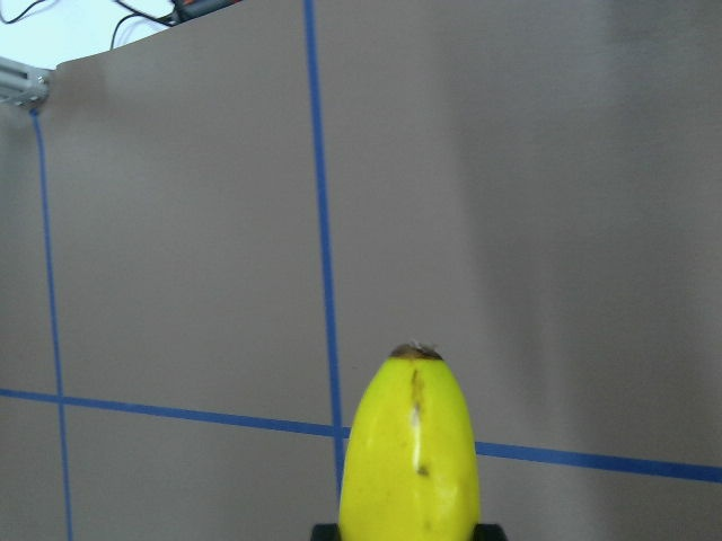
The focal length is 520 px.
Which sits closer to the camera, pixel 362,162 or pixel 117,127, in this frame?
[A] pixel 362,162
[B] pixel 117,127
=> [A]
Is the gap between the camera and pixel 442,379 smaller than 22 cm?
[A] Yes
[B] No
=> [A]
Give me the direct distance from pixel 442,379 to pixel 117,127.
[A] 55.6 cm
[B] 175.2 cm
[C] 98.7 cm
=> [A]
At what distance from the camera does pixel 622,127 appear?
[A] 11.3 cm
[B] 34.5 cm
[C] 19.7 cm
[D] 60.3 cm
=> [B]
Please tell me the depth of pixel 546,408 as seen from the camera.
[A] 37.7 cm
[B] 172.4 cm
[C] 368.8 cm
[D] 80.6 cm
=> [A]
